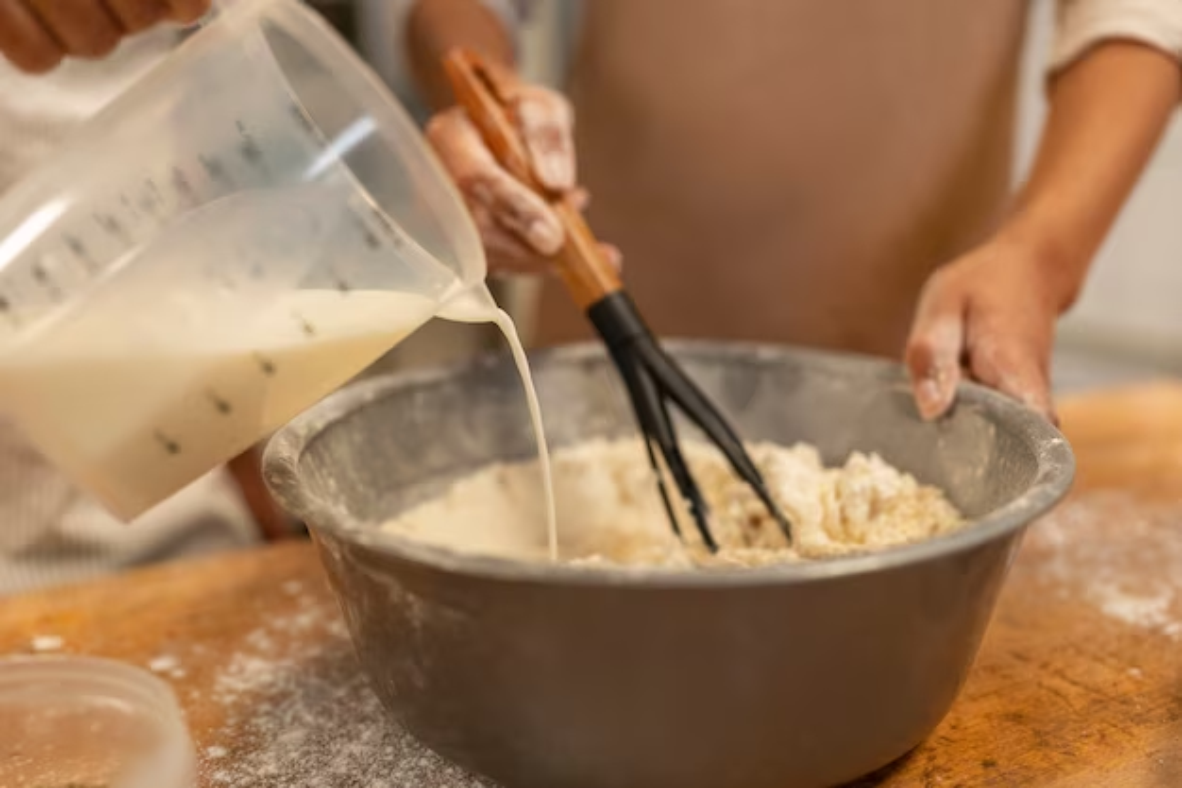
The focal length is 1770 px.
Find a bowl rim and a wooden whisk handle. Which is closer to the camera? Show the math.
Bowl rim: at (563, 573), depth ≈ 62.0 cm
Wooden whisk handle: at (514, 159), depth ≈ 84.1 cm
Depths: 62.0 < 84.1
Closer to the camera: bowl rim
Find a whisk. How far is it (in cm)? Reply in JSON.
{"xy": [614, 314], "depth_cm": 83.3}
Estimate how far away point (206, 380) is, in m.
0.673
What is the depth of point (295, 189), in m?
0.699
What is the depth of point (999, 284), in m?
0.839
